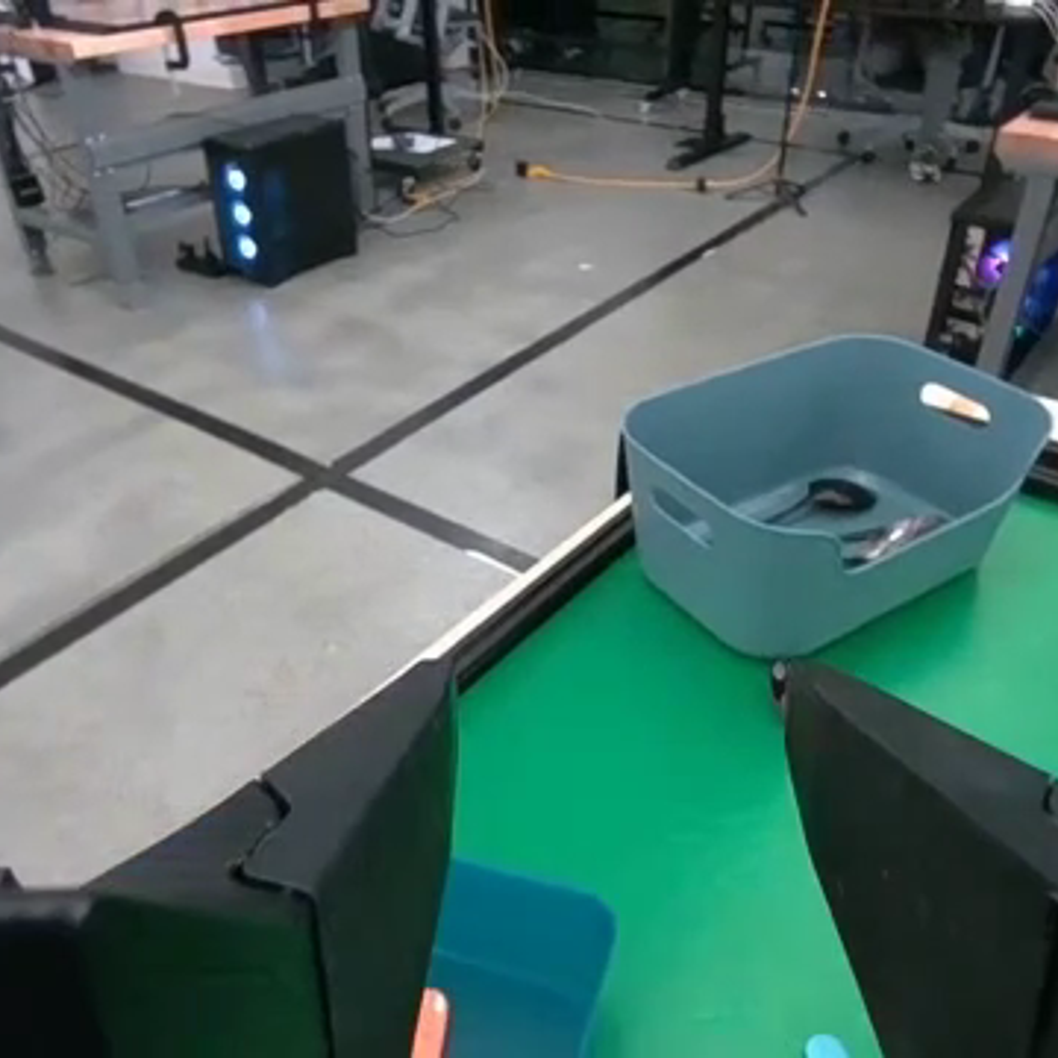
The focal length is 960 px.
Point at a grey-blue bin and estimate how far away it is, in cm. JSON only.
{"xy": [815, 412], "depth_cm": 74.8}
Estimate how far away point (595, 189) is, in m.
4.08
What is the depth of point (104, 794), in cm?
155.3
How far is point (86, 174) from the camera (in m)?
2.96
